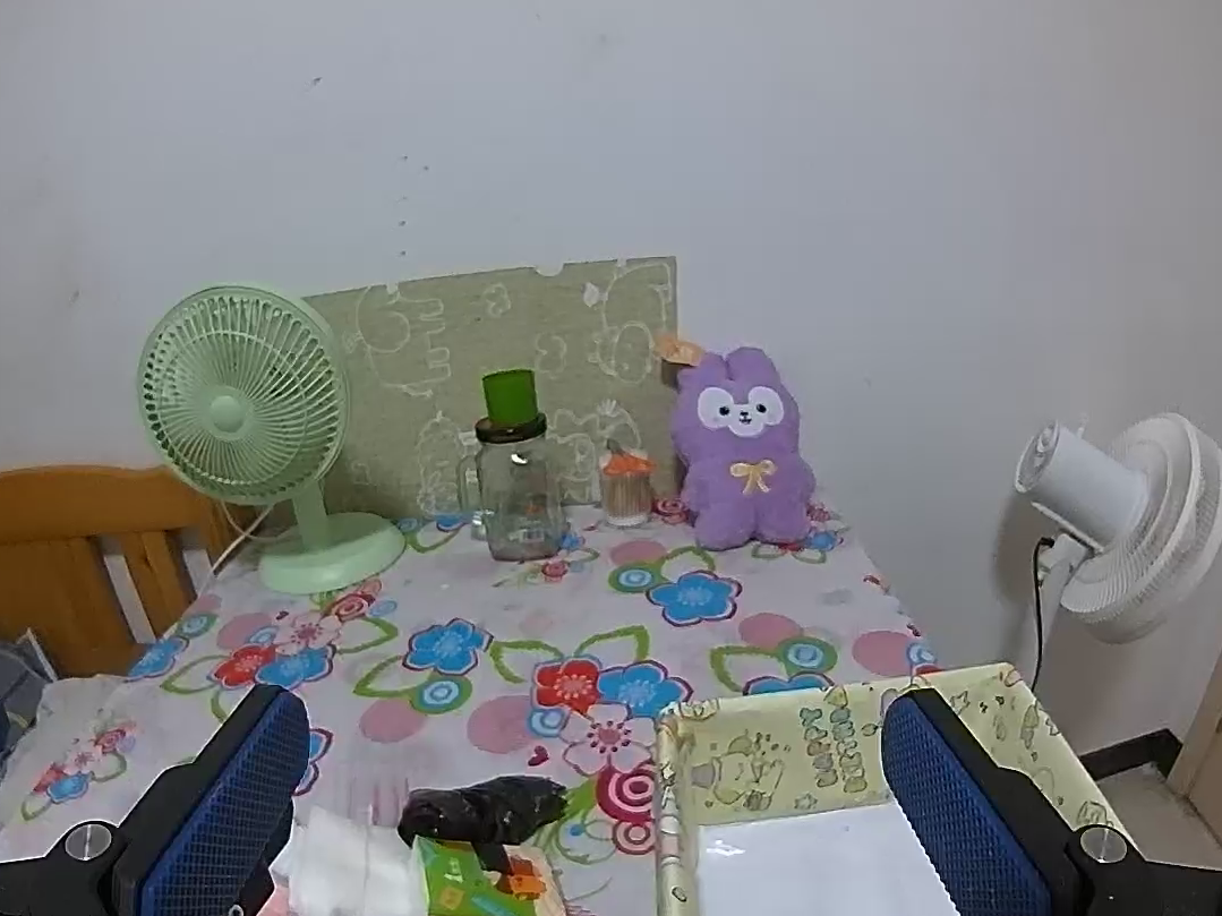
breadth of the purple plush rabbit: 0.123 m
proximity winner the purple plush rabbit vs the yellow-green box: the yellow-green box
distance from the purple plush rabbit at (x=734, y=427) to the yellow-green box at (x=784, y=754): 0.417 m
